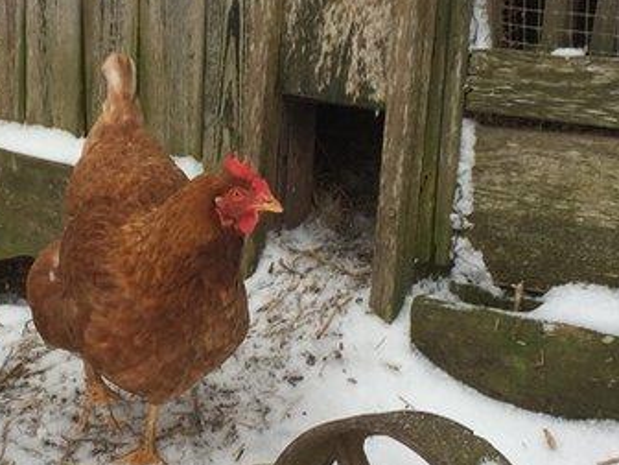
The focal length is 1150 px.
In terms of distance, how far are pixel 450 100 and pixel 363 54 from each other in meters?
0.35

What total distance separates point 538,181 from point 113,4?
5.65ft

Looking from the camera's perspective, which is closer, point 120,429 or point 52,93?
point 120,429

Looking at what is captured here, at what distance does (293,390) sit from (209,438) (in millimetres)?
320

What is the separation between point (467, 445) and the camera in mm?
2573

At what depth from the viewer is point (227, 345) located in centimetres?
331

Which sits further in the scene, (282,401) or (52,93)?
(52,93)

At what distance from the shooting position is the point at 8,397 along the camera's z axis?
382 centimetres

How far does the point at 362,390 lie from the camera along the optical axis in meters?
3.59

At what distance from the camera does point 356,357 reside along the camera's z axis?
3688 millimetres

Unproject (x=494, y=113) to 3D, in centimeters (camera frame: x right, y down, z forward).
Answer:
(54, -36, 363)

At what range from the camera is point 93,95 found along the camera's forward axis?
446 centimetres

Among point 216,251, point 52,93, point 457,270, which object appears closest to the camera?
point 216,251

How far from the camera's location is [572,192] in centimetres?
356

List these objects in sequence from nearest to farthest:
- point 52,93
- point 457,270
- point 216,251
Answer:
point 216,251, point 457,270, point 52,93

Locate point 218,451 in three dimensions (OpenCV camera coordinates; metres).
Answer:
(-0.28, 0.66, 3.49)

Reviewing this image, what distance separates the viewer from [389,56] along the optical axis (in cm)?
367

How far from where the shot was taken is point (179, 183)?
3.58 meters

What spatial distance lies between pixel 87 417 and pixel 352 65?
1.43 meters

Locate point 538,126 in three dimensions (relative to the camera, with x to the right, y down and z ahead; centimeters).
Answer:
(66, -31, 361)

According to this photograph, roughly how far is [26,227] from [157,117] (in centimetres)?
77

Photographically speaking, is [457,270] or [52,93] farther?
[52,93]

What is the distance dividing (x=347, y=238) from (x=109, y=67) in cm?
118
